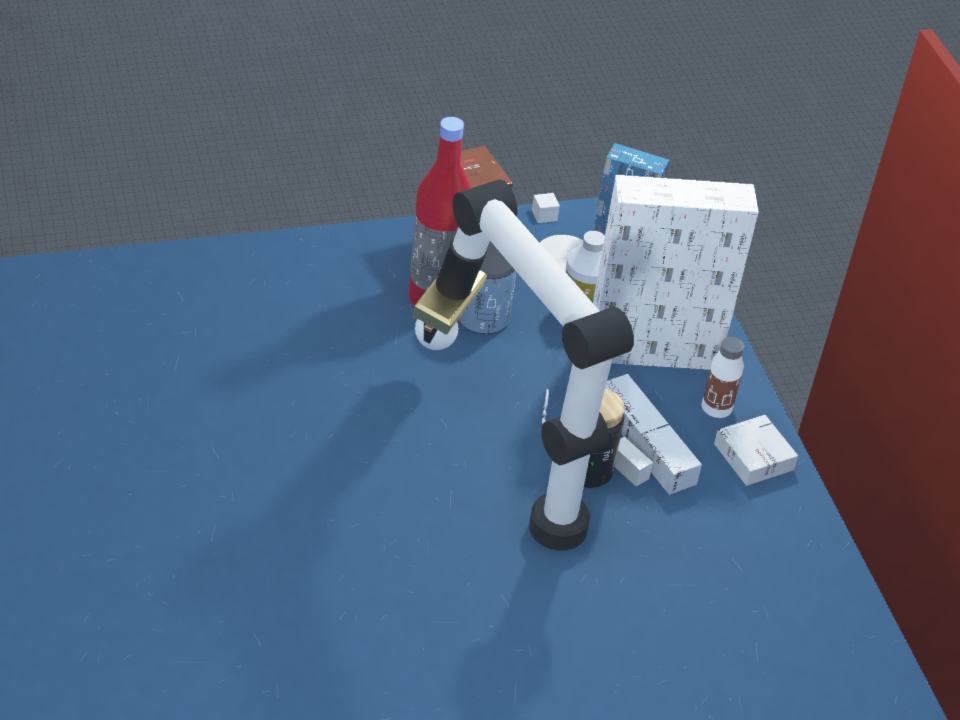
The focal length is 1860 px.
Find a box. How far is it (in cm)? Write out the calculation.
Position in the image: (655, 438)
Edge pixels: (635, 445), (666, 421)
Size in pixels = sqrt((666 - 635)^2 + (445 - 421)^2) = 39 px
Physical size ≈ 5.3 cm
Distance from the camera = focal length * physical size / size in pixels = 1860 * 5.3 / 39 = 252.8 cm
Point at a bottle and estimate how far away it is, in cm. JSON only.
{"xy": [437, 209], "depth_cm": 246.0}
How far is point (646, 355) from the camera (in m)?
2.54
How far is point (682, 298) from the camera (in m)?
2.46
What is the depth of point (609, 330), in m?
2.06
